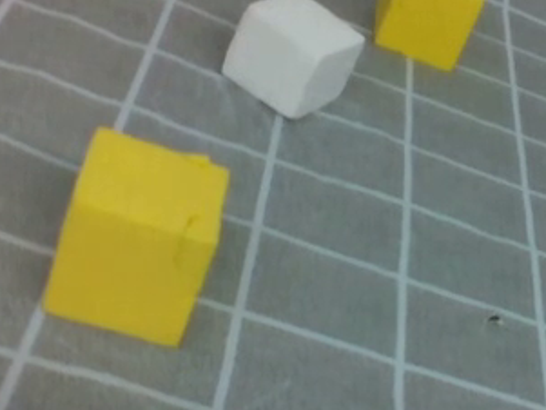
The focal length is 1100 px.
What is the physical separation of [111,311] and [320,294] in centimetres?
6.7

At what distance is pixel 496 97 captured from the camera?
0.45 meters

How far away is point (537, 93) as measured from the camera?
46.4 cm

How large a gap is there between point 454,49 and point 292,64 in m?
0.10

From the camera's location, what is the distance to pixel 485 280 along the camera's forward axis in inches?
13.59

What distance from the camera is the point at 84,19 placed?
0.39m

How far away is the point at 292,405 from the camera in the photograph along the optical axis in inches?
10.83

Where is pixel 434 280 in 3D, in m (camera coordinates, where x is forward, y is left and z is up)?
(0.336, -0.050, -0.023)

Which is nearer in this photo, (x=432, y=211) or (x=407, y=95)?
(x=432, y=211)

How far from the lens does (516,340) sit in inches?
12.85

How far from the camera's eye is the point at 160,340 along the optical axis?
10.83 inches

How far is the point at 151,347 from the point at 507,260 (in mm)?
136

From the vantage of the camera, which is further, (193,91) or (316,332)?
(193,91)

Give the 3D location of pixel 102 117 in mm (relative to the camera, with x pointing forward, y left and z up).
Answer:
(345, 51, 26)

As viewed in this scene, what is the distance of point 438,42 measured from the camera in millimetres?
444

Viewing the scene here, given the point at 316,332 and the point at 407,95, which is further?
the point at 407,95

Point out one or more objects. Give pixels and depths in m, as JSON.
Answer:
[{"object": "yellow cube", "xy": [138, 238], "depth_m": 0.258}]
